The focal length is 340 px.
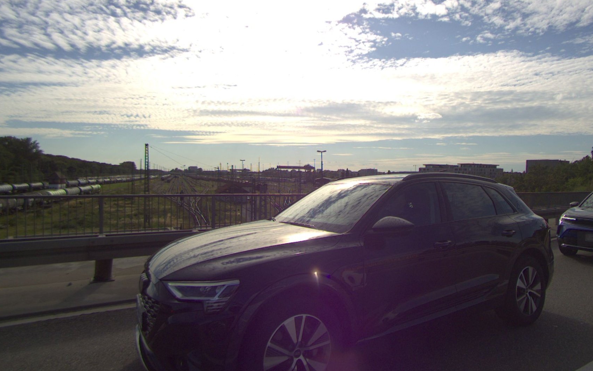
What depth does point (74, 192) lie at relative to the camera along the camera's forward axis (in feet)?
24.0

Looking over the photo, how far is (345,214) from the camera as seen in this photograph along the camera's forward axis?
450cm

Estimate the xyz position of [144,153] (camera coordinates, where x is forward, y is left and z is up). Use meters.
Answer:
(56.54, 24.25, 4.93)

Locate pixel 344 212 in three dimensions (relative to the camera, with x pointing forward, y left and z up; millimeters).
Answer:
(4561, -643, -342)

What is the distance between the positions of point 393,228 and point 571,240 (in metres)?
6.77

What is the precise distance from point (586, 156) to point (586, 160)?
1.96m

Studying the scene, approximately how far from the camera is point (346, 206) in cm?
456

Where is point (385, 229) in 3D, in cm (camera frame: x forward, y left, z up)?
(265, -70, -33)

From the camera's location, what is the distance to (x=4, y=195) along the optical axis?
6803mm

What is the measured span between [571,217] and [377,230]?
21.9 ft

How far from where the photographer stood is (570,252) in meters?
7.44

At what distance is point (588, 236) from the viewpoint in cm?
677

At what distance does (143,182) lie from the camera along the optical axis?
56.7 meters

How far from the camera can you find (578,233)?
21.2 ft

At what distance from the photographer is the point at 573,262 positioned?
661 cm

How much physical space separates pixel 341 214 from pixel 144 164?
189ft

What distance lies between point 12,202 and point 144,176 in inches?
2096
